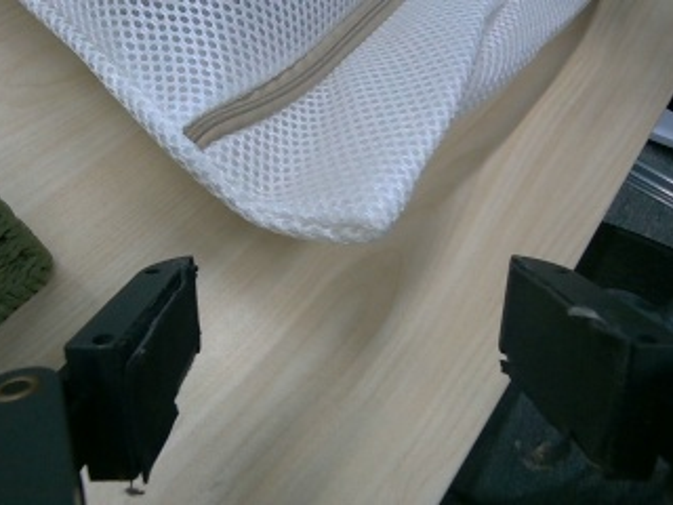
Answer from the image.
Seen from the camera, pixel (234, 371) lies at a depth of 162 millimetres.
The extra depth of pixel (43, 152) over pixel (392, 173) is 41 millimetres.
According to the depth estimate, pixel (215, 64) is 179 millimetres from the camera.
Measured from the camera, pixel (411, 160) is 161 millimetres away.
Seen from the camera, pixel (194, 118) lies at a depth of 173 millimetres.
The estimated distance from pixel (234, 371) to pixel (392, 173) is 89 millimetres.
